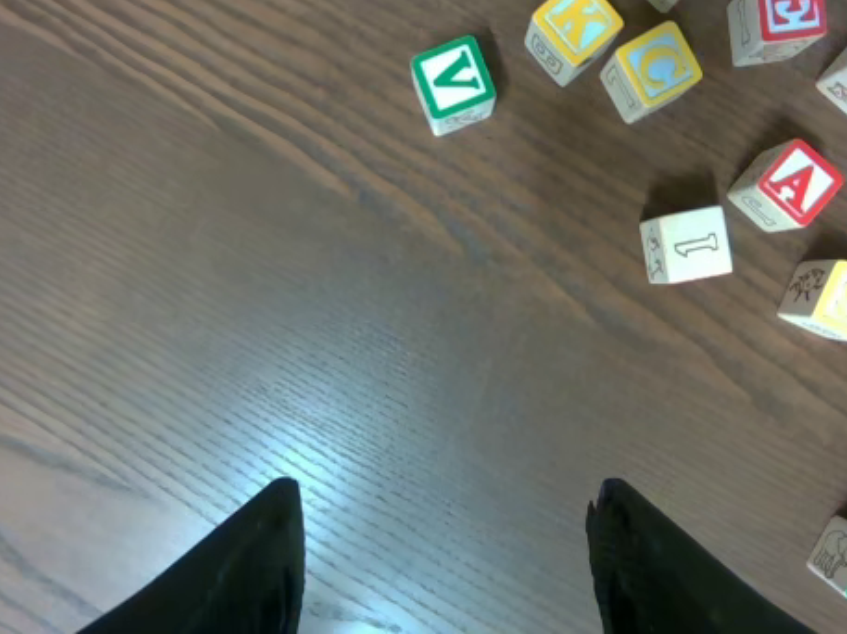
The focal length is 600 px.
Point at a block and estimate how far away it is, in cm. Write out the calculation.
Location: (575, 25)
Opposite edges: (546, 2), (596, 56)
Span in pixels = sqrt((596 - 546)**2 + (56 - 2)**2) = 74 px
Actual span ~ 3.3 cm
Depth = focal length * actual span / span in pixels = 600 * 3.3 / 74 = 26.8 cm
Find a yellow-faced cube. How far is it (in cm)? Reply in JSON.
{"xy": [838, 297], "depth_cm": 26.5}
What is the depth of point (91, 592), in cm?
30.5
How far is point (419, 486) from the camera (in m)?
0.30
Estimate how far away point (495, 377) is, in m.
0.30
